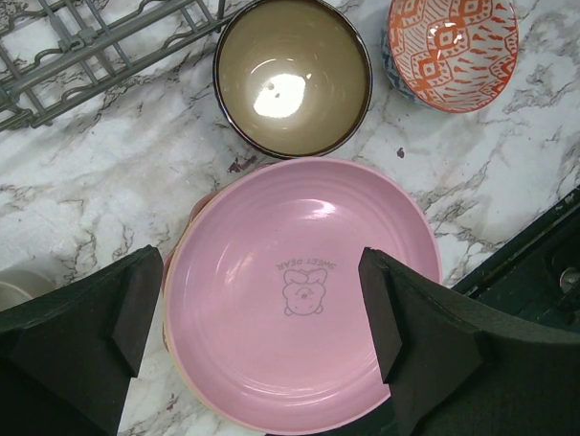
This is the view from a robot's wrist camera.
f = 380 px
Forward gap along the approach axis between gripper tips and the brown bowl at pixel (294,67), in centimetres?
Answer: 20.1cm.
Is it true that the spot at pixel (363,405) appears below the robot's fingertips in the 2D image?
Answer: Yes.
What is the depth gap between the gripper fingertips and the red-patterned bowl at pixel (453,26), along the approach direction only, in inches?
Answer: 10.0in.
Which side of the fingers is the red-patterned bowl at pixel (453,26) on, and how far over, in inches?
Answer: 6.4in right.
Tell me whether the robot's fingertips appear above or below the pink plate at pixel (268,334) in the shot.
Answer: Above.
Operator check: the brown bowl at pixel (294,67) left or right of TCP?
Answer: Right.
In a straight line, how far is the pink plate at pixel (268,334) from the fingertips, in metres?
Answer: 0.146m.
